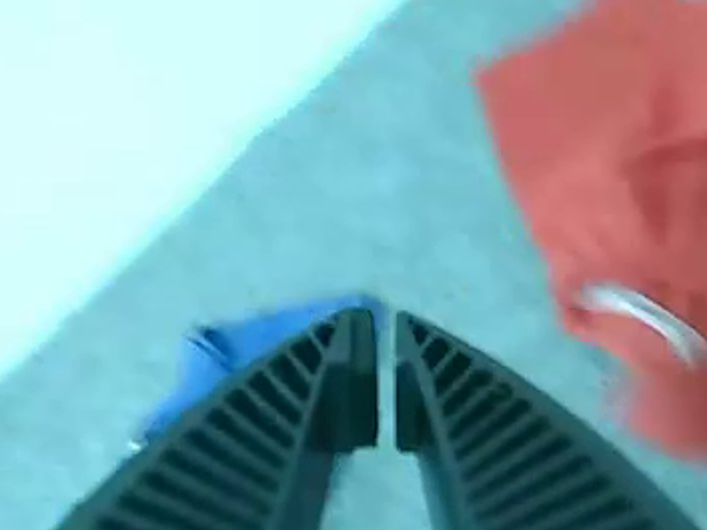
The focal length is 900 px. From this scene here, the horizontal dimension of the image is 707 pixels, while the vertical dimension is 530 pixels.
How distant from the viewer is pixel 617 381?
369mm

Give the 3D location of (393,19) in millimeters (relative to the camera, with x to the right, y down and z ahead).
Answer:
(25, -158, 568)

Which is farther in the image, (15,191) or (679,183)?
(15,191)

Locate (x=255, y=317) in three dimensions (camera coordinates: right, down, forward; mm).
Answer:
(-55, 29, 527)

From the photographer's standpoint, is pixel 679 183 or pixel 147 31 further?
pixel 147 31

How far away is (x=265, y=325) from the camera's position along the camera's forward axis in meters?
0.510

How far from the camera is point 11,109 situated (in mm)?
542

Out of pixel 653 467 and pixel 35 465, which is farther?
pixel 35 465

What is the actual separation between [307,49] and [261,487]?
1.642 feet

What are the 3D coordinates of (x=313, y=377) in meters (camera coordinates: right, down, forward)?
(-0.005, 0.014, 0.115)

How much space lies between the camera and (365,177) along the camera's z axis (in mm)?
520

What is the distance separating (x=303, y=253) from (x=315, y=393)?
414 mm

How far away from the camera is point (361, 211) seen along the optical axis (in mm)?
510

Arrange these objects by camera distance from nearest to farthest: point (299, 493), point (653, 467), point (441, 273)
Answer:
point (299, 493), point (653, 467), point (441, 273)

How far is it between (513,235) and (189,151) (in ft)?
0.826

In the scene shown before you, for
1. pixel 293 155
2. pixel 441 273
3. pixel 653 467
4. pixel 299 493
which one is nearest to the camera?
pixel 299 493

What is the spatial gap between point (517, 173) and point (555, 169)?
24mm

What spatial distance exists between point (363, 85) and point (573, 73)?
0.155m

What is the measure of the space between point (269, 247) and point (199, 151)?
9.6 cm

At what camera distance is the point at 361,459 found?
0.436m

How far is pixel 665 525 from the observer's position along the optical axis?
87 millimetres

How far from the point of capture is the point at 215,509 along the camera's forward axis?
94mm

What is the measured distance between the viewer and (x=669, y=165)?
0.377m
